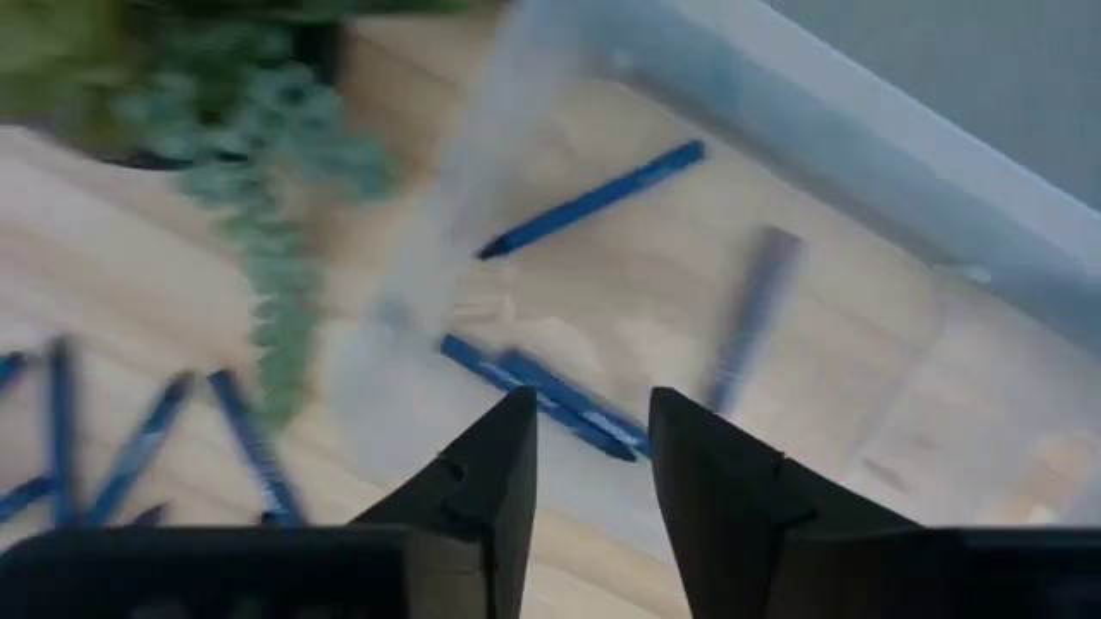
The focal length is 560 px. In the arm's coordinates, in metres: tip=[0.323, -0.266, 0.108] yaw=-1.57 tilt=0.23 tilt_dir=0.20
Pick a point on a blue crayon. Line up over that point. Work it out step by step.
Blue crayon: pixel (147, 439)
Spot straight below the gripper: (586, 323)
Gap right in the picture ≈ -0.172 m
Gap up in the picture ≈ -0.048 m
Picture right, in the arm's axes = (cos(yaw), sin(yaw)) = (cos(-1.57), sin(-1.57)) = (0.001, -1.000)
Picture up, in the arm's axes = (-sin(yaw), cos(yaw)) = (1.000, 0.001)
Move = gap right · picture right + gap up · picture up = -0.172 · (0.001, -1.000) + (-0.048) · (1.000, 0.001) = (-0.048, 0.172) m
New position = tip + move = (0.323, -0.266) + (-0.048, 0.172) = (0.275, -0.094) m
Distance to move = √((-0.048)² + 0.172²) = 0.179 m
Lined up already (within 0.02 m)? 0.179 ≥ 0.02, so no
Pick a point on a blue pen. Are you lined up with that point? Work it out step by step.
Blue pen: pixel (637, 181)
Spot straight below the gripper: (586, 323)
Gap right in the picture ≈ 0.018 m
Gap up in the picture ≈ 0.053 m
Picture right, in the arm's axes = (cos(yaw), sin(yaw)) = (cos(-1.57), sin(-1.57)) = (0.001, -1.000)
Picture up, in the arm's axes = (-sin(yaw), cos(yaw)) = (1.000, 0.001)
Move = gap right · picture right + gap up · picture up = 0.018 · (0.001, -1.000) + 0.053 · (1.000, 0.001) = (0.053, -0.018) m
New position = tip + move = (0.323, -0.266) + (0.053, -0.018) = (0.376, -0.284) m
Distance to move = √(0.053² + (-0.018)²) = 0.056 m
Lined up (within 0.02 m)? 0.056 ≥ 0.02, so no
